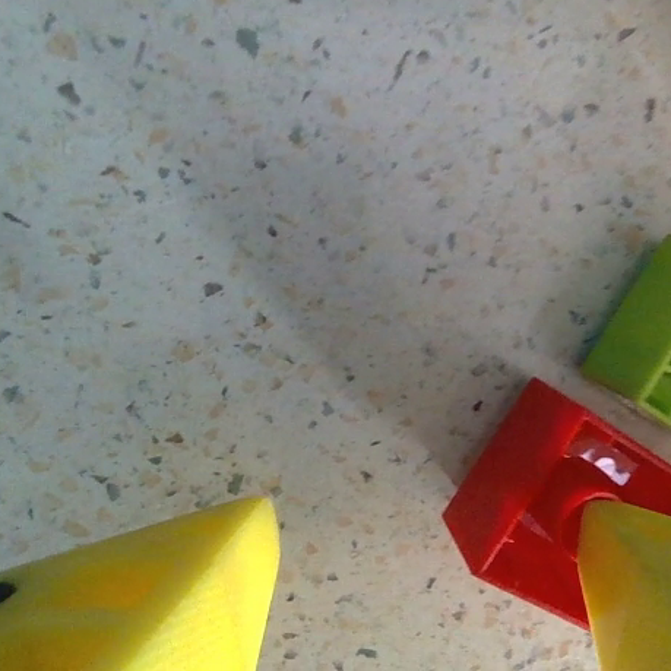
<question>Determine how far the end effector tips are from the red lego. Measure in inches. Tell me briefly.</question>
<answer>The red lego is 0.9 inches away.</answer>
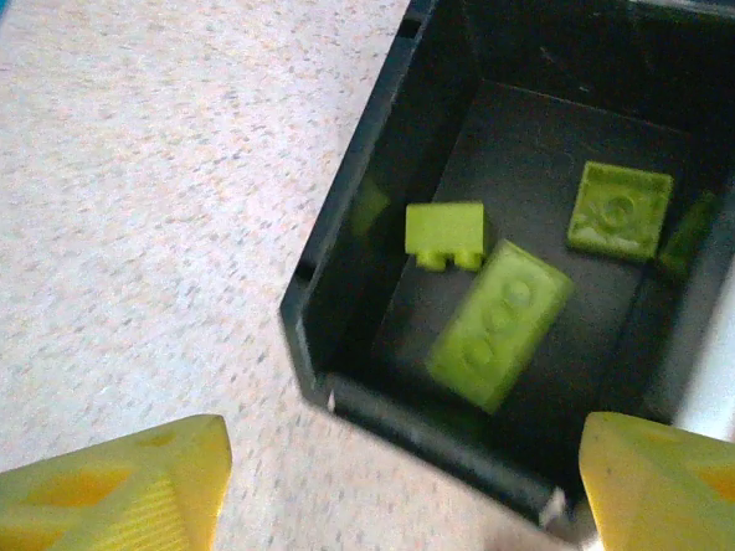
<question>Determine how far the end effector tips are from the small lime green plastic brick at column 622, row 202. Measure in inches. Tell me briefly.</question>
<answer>The small lime green plastic brick at column 622, row 202 is 5.6 inches away.</answer>
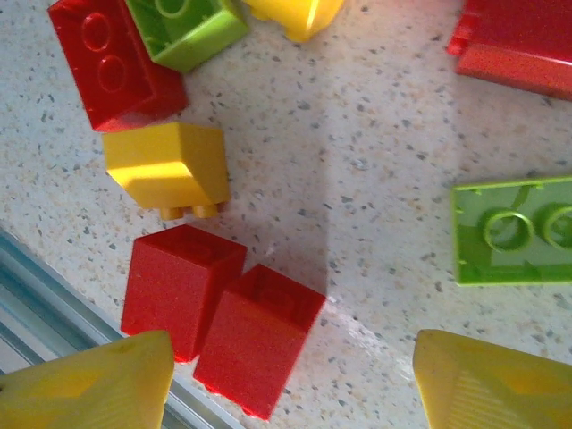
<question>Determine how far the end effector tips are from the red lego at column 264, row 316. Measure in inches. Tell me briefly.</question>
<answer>The red lego at column 264, row 316 is 0.9 inches away.</answer>
